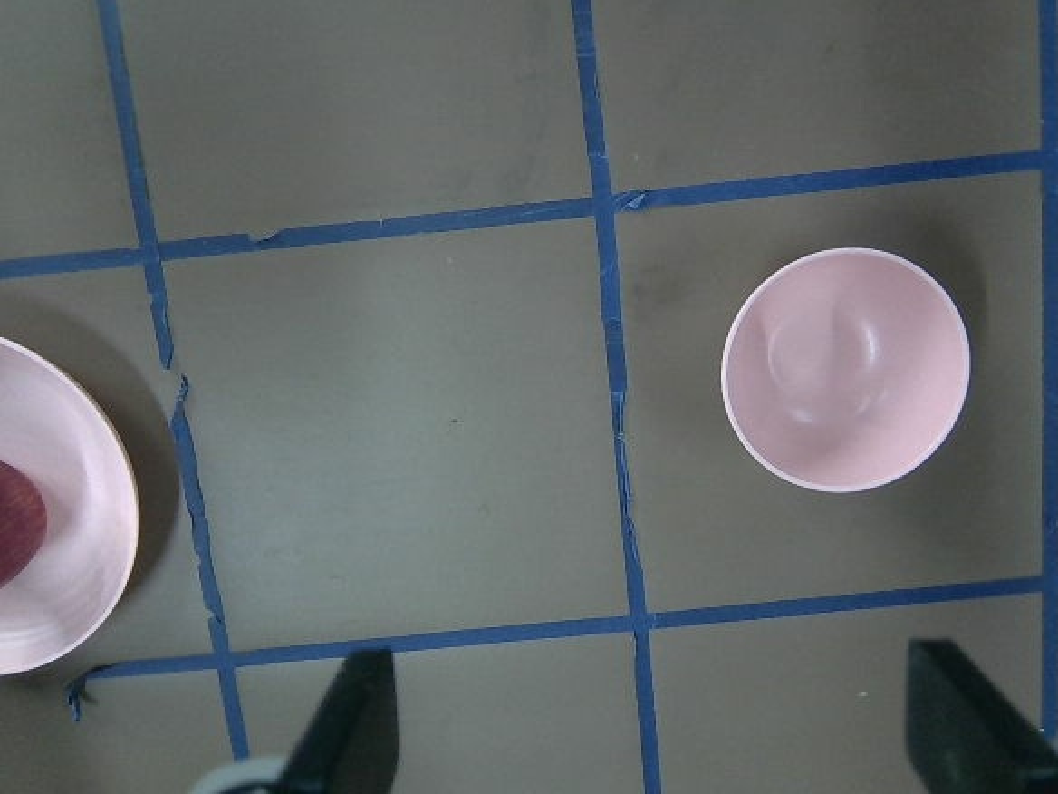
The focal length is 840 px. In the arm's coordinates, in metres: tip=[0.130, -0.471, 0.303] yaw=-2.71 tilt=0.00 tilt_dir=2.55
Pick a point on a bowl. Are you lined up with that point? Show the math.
Bowl: pixel (846, 348)
Spot straight below the gripper: (609, 408)
Gap right in the image ≈ 0.127 m
Gap up in the image ≈ 0.030 m
Image right, in the arm's axes = (cos(yaw), sin(yaw)) = (cos(-2.71), sin(-2.71)) = (-0.908, -0.418)
Image up, in the arm's axes = (-sin(yaw), cos(yaw)) = (0.418, -0.908)
Move = gap right × image right + gap up × image up = 0.127 × (-0.908, -0.418) + 0.030 × (0.418, -0.908) = (-0.103, -0.080) m
Goal = tip + move = (0.130, -0.471) + (-0.103, -0.080) = (0.027, -0.551) m
Length of the move = √((-0.103)² + (-0.080)²) = 0.130 m
Lined up (within 0.02 m)? 0.130 ≥ 0.02, so no
